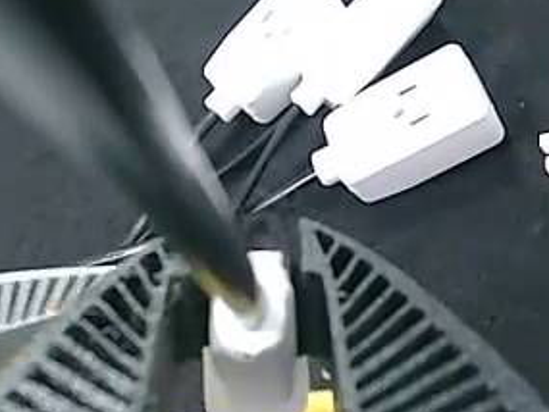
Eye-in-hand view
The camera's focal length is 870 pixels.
> depth from camera for the spot at (230, 353)
In cm, please. Return JSON.
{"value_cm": 11.6}
> depth from camera for the spot at (380, 122)
In cm, please. Return JSON.
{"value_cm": 26.1}
> depth from camera for the spot at (268, 399)
In cm, please. Return JSON.
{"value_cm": 12.2}
> depth from camera for the spot at (505, 2)
In cm, please. Return JSON.
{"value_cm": 28.0}
> depth from camera for the spot at (226, 128)
In cm, please. Return JSON.
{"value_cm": 31.2}
